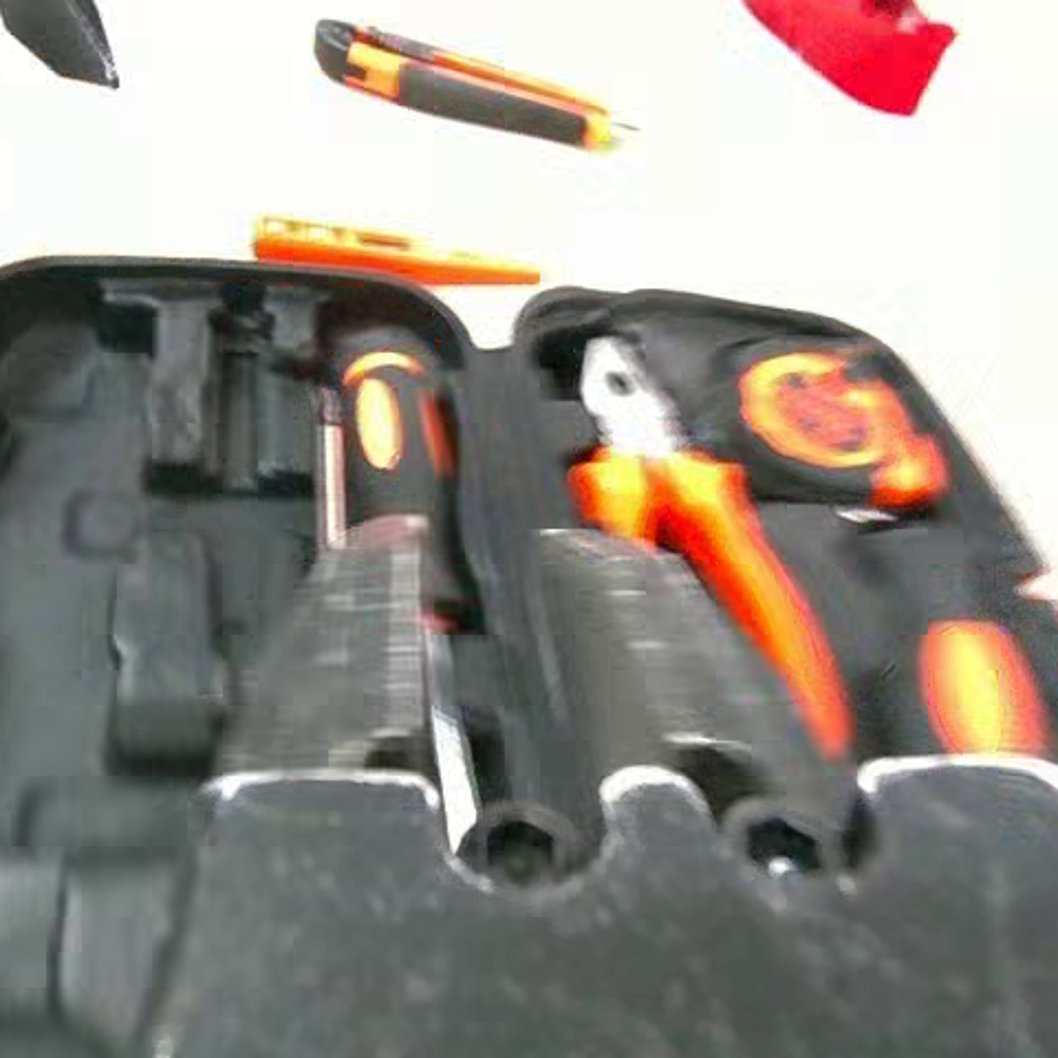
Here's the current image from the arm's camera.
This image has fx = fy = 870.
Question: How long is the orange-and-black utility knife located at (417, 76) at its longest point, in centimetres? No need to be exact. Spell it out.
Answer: Fourteen centimetres.

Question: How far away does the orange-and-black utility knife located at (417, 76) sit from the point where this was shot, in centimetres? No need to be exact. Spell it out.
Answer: Thirty-six centimetres.

